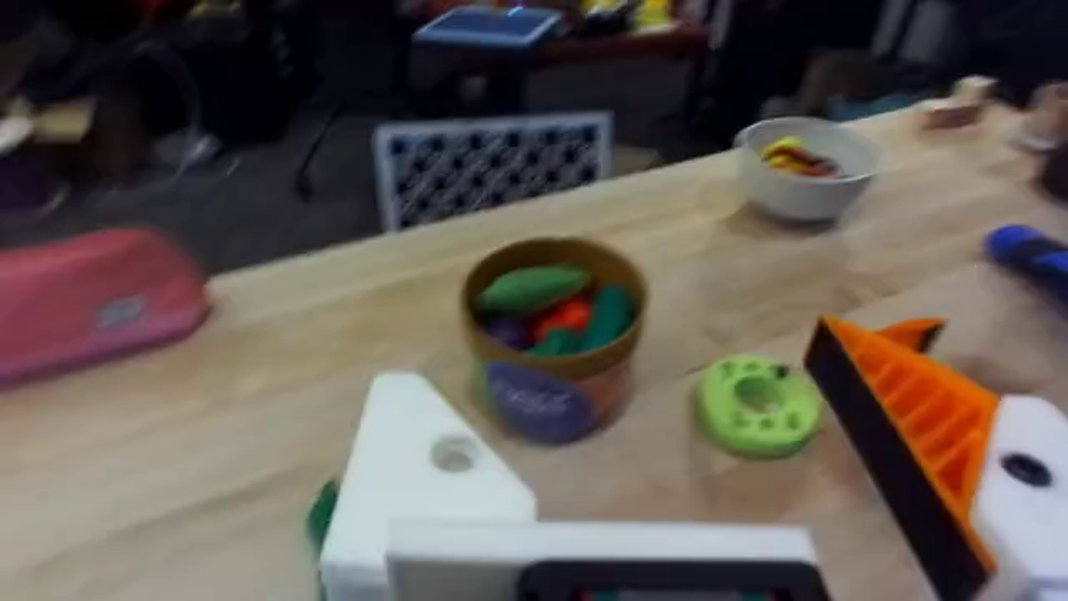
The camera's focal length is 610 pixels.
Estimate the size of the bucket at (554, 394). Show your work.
Actual span ~ 16.3 cm
Edge pixels: (554, 239), (554, 443)
Span in the image = 443 - 239 = 204 px
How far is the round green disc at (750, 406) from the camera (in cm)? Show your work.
Actual span ~ 8.6 cm
Edge pixels: (699, 401), (818, 413)
Span in the image = sqrt((818 - 699)**2 + (413 - 401)**2) = 120 px
Distance = focal length * actual span / span in the image = 610 * 8.6 / 120 = 43.7 cm
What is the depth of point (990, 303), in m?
0.57
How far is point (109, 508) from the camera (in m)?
0.43
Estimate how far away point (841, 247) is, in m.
0.65
